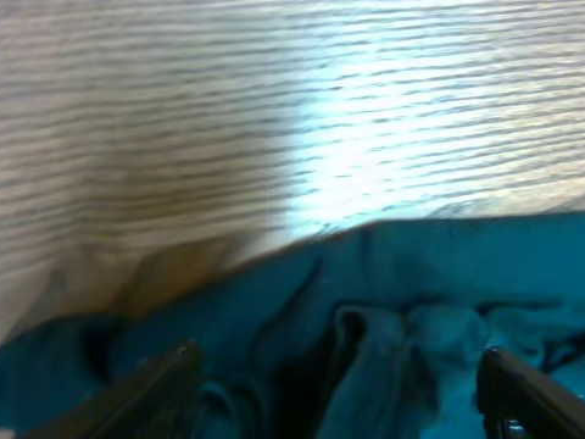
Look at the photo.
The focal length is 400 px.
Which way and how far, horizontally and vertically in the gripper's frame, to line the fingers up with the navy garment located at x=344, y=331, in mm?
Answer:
1 mm right, 33 mm down.
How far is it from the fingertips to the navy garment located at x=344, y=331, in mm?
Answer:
About 57 mm.
